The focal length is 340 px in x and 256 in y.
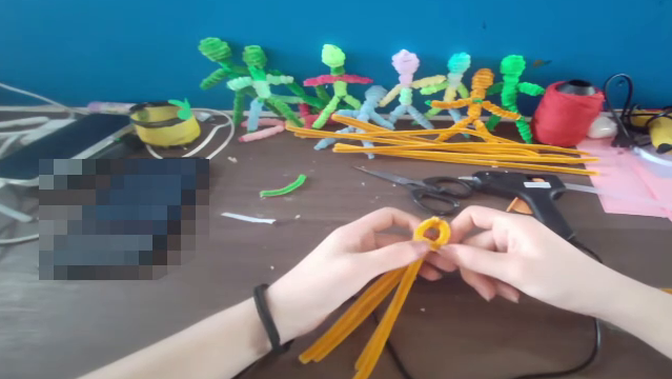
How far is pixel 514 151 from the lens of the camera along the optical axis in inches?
14.00

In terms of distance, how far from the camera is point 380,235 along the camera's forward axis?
248mm

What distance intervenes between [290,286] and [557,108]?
1.151 ft

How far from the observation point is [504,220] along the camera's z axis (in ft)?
0.68

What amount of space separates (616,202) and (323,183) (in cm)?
30.3

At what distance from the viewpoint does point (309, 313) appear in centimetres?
20.7

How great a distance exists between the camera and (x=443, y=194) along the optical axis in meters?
0.33

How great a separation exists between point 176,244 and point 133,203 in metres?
0.06

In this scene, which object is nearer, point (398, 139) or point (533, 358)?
point (533, 358)

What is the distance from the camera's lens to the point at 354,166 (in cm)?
38.7

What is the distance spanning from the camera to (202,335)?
0.21 meters

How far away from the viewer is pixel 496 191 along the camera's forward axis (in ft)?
1.01

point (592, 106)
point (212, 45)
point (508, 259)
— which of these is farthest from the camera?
point (212, 45)

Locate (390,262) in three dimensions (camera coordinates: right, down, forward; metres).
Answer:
(0.035, 0.058, 0.207)

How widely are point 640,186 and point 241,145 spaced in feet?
1.52

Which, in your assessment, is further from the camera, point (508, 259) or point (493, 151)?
point (493, 151)

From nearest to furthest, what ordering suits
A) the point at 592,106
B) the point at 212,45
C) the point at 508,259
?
1. the point at 508,259
2. the point at 592,106
3. the point at 212,45

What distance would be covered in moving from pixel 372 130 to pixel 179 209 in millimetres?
226

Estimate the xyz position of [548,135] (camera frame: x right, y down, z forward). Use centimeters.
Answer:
(25.6, -8.5, 35.4)

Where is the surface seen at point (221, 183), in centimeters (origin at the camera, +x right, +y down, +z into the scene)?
(-11.6, -1.0, 39.8)

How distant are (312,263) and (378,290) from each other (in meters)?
0.05

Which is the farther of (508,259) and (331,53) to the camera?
(331,53)

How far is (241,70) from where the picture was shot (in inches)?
16.77
